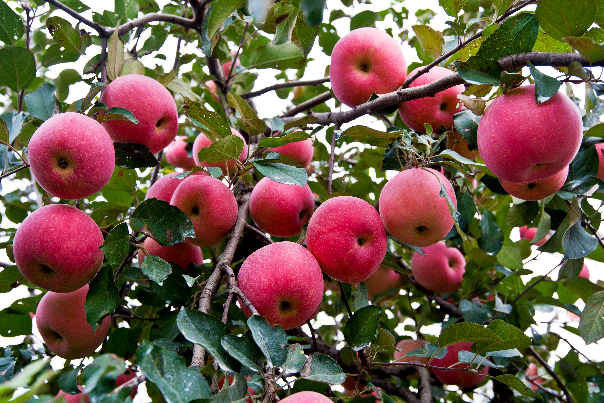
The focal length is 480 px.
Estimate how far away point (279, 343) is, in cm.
32.3
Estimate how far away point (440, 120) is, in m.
0.52
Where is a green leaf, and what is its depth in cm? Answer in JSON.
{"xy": [101, 297], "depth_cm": 41.5}
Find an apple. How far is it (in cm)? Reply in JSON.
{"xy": [529, 135], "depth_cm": 39.3}
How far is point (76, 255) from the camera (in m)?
0.42
